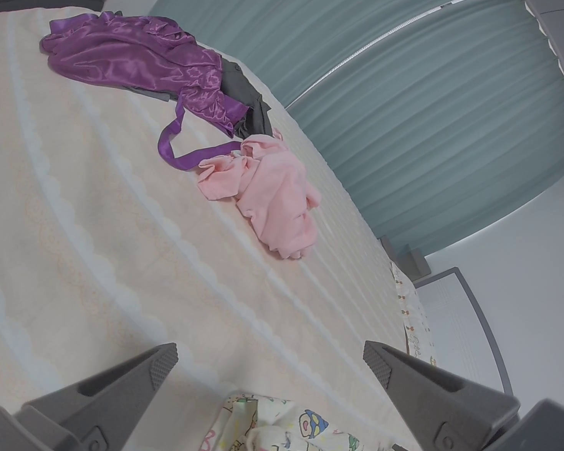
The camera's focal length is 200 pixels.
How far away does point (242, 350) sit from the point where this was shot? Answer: 166 millimeters.
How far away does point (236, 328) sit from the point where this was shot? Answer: 176 millimeters.
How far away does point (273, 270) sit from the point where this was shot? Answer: 268 millimeters.
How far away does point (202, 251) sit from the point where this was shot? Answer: 195 millimeters.
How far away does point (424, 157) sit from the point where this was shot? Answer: 1255 millimeters.
